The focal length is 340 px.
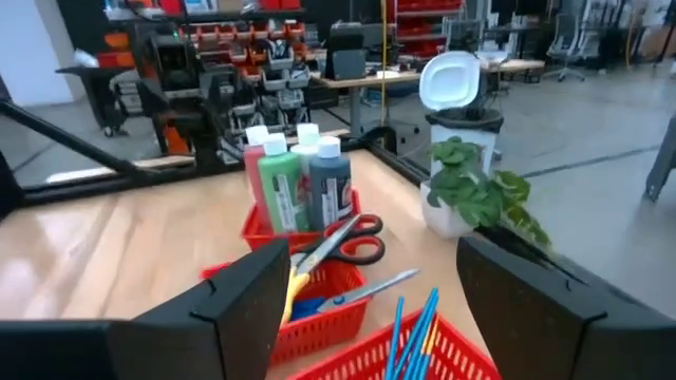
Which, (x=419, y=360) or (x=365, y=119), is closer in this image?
(x=419, y=360)

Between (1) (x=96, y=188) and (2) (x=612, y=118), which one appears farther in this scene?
(2) (x=612, y=118)

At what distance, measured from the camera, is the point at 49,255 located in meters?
0.496

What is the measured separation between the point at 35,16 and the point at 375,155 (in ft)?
15.099

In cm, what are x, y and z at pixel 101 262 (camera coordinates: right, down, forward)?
(-33.6, 9.9, 47.6)

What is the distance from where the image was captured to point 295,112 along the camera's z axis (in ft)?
7.746

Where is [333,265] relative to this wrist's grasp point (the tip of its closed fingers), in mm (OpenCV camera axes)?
(-18, 65, 280)

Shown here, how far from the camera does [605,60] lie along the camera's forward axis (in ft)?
16.613

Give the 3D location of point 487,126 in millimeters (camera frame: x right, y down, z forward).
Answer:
(877, -393, 2017)

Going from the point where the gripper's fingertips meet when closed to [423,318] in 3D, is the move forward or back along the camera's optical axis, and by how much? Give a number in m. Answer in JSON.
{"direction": "forward", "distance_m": 0.170}

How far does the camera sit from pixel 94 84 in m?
3.162

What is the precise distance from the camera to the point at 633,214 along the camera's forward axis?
2022 millimetres

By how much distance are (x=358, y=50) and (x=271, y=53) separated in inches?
22.69

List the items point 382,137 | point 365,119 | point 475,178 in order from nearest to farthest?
point 475,178 → point 382,137 → point 365,119

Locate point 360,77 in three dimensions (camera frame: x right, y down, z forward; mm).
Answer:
(145, -793, 2354)

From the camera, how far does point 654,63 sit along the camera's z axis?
5.138m

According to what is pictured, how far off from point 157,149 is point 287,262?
308.4 cm

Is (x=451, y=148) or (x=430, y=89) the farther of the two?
(x=430, y=89)

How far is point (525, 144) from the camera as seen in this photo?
126.84 inches

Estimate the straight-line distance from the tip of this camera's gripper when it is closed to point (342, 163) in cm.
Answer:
28.9

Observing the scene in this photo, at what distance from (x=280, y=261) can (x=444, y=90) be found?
2.300m

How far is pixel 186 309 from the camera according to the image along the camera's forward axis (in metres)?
0.061

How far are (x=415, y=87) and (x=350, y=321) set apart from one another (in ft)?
10.674

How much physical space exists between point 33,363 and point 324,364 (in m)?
0.242

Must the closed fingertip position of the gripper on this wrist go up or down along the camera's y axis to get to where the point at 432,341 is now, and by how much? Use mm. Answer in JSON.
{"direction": "down", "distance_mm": 100}

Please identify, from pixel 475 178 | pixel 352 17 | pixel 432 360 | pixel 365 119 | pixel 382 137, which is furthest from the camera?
pixel 352 17

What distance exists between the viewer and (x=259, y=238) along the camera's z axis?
1.338 ft
